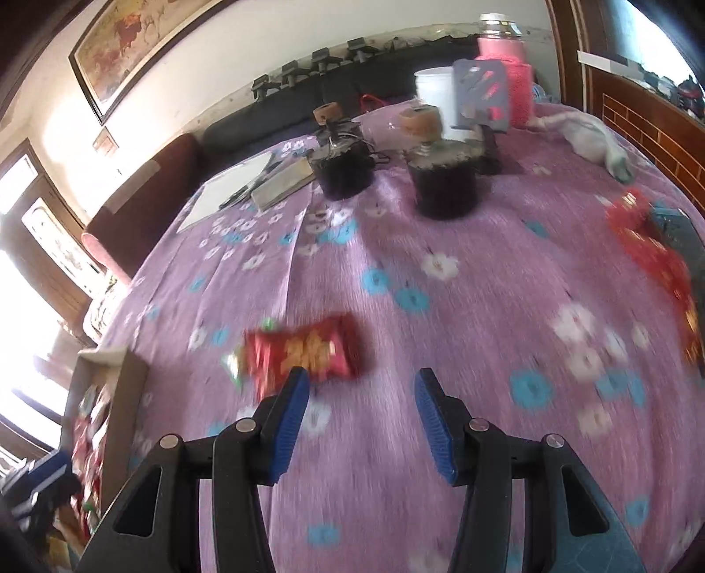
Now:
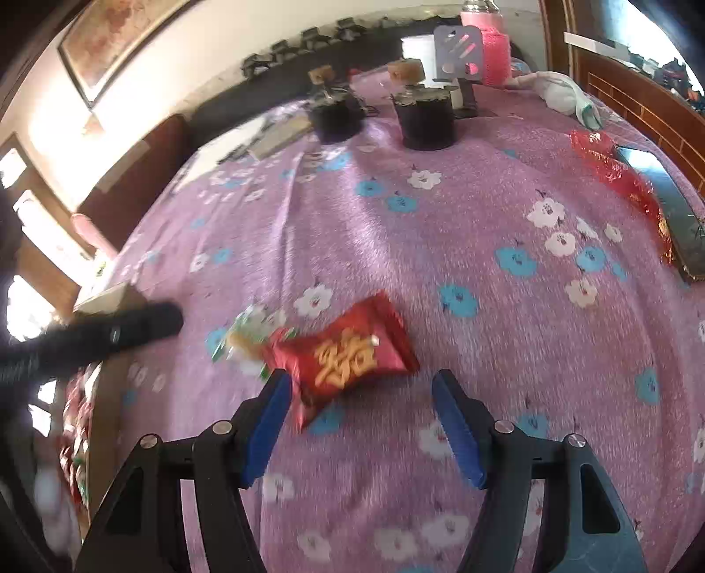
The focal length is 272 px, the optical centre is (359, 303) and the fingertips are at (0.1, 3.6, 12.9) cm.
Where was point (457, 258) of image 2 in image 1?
[468, 382]
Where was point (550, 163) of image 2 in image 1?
[579, 239]
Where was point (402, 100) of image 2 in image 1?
[416, 160]
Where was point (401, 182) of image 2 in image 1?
[412, 267]
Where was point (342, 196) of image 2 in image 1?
[346, 284]
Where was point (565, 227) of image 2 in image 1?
[591, 343]
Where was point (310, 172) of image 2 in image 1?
[313, 241]
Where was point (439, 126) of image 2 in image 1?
[458, 192]
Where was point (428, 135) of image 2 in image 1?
[445, 203]
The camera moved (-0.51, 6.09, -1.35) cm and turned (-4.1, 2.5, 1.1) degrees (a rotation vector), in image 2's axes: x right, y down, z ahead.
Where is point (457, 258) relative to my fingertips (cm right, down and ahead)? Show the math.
In image 1: (468, 382)
Lens distortion: too large to triangulate
Depth by eye ≈ 15.7 cm
Right of the camera ≈ 6.0 cm
Down from the camera ≈ -2.8 cm
Offset = (right, down, depth) - fingertips = (6.0, -2.8, 15.7) - (0.1, 3.6, 12.9) = (5.9, -6.4, 2.8) cm
Is that point where the fingertips would close? no
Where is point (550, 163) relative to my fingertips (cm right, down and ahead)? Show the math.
In image 1: (579, 239)
Lens distortion: too large to triangulate
Depth by eye ≈ 17.1 cm
Right of the camera ≈ 16.8 cm
Down from the camera ≈ -12.3 cm
Offset = (right, down, depth) - fingertips = (16.8, -12.3, 17.1) - (0.1, 3.6, 12.9) = (16.7, -15.9, 4.2) cm
Is that point where the fingertips would close? no
